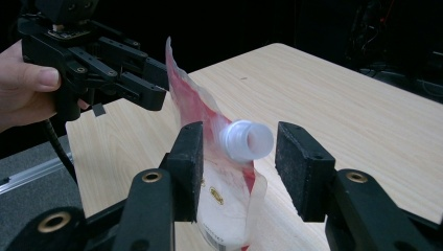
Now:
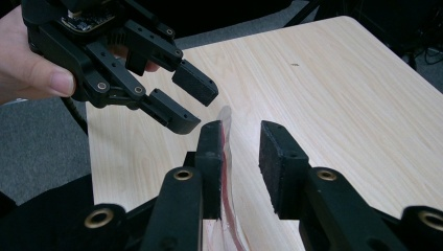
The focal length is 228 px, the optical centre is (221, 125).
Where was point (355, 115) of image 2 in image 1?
[300, 99]
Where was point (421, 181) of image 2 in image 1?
[364, 129]
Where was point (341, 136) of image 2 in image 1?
[292, 115]
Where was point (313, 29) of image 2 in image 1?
[253, 55]
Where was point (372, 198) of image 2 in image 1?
[330, 149]
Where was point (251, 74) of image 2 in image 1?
[210, 91]
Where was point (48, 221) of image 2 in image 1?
out of view
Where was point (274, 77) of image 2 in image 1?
[229, 90]
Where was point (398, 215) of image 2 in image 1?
[354, 156]
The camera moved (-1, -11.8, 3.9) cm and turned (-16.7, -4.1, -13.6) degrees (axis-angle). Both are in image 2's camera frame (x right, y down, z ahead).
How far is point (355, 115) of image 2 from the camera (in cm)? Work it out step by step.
Match in image 1: (300, 99)
Lens distortion: small
Corrected for the turn = (300, 99) rotated by (16.7, 4.1, 13.6) degrees = (338, 50)
Disparity in y = 50 - 115 = -65 px
Pixels from centre = 50 - 125 = -75 px
Depth = (focal length * move down - pixels from centre * move ahead) / disparity = (228 * (-11.8) - (-75) * 3.9) / (-65) = (-2690.4 - (-292.5)) / (-65) = -2397.9 / (-65) = 36.9 cm
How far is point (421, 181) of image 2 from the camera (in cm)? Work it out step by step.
Match in image 1: (364, 129)
Lens distortion: small
Corrected for the turn = (364, 129) rotated by (16.7, 4.1, 13.6) degrees = (393, 99)
Disparity in y = 99 - 181 = -82 px
Pixels from centre = 99 - 125 = -26 px
Depth = (focal length * move down - pixels from centre * move ahead) / disparity = (228 * (-11.8) - (-26) * 3.9) / (-82) = (-2690.4 - (-101.4)) / (-82) = -2589 / (-82) = 31.6 cm
